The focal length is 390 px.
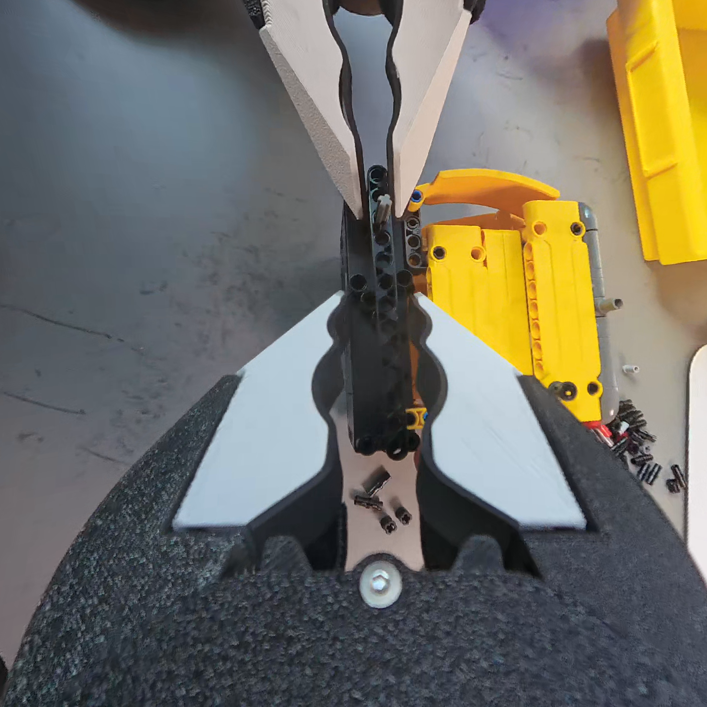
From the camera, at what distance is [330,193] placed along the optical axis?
8.83 inches

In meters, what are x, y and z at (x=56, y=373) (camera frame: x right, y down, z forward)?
(-0.137, 0.008, 0.193)

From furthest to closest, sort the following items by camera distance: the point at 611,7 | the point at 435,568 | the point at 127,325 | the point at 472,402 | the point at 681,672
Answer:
the point at 611,7 → the point at 435,568 → the point at 127,325 → the point at 472,402 → the point at 681,672

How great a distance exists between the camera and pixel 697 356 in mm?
276

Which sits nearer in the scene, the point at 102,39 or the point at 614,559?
the point at 614,559

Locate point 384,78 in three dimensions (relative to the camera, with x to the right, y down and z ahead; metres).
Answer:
(0.021, -0.175, 0.233)

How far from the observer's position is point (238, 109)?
0.703ft

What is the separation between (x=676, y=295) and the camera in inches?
10.99

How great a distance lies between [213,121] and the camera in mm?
211

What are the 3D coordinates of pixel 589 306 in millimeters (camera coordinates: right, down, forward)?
(96, -19, 147)

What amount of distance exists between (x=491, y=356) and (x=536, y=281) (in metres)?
0.068

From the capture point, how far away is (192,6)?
0.689 feet

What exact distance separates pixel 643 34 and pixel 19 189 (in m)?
0.371

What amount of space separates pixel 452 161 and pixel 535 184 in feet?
0.369

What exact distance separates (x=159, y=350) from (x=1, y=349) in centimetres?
6.3

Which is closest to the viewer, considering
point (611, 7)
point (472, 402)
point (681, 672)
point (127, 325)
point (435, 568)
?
point (681, 672)

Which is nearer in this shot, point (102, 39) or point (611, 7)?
point (102, 39)

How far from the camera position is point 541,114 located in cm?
25.8

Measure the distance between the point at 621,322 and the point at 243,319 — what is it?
26.1 cm

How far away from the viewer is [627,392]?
0.869 feet

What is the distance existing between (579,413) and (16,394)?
24.3cm

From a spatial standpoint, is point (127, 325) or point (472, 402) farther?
point (127, 325)

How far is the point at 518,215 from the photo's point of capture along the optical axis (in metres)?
0.163
